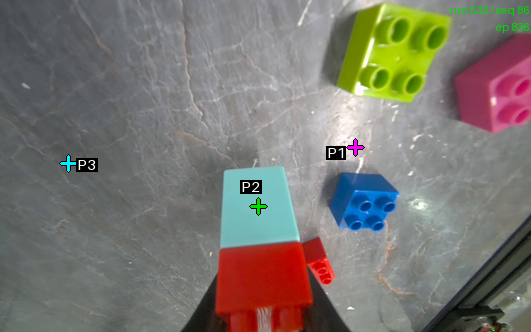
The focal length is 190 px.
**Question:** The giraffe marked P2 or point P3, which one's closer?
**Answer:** The giraffe marked P2

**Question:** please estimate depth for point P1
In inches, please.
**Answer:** About 4.8 in

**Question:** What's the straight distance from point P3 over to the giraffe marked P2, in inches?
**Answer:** About 4.8 in

